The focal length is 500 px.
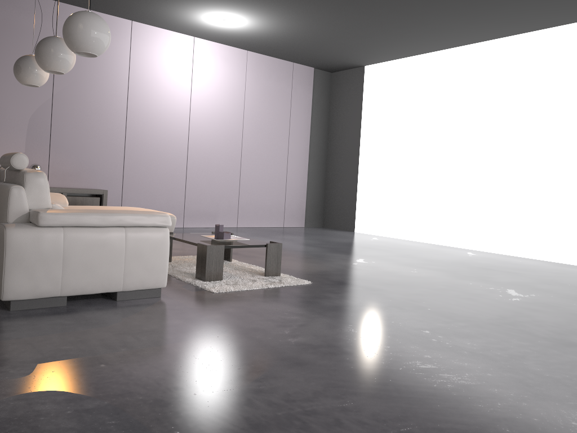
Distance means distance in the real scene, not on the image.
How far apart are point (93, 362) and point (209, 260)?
1.71 metres

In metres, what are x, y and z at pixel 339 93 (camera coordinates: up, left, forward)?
(1.87, -0.97, 9.50)

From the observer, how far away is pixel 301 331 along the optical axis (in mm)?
2606

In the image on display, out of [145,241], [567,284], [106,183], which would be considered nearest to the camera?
[145,241]

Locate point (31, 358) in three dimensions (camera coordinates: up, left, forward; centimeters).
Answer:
(-67, 103, 200)

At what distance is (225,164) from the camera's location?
8.27 m

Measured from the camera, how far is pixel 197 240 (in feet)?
13.2

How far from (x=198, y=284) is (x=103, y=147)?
13.7 ft

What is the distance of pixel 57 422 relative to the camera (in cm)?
150

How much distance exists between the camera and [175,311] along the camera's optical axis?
2.85m

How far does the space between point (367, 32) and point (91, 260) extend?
5480mm

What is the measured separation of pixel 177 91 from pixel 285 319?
5.65 m

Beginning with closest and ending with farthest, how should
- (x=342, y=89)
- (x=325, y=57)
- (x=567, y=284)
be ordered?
(x=567, y=284)
(x=325, y=57)
(x=342, y=89)

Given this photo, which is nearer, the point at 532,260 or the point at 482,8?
the point at 482,8

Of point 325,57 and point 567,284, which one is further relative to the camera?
point 325,57

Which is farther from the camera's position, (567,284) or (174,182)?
(174,182)

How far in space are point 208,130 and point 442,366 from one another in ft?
21.1

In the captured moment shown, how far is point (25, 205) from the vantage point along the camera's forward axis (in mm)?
2801

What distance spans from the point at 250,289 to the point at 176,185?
4.51 meters

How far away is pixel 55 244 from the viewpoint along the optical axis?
2.74 m

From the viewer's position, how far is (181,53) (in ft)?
25.3

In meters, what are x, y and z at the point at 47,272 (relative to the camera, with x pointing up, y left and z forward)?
(-0.44, 1.31, 2.72)

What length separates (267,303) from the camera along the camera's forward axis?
3.19 metres
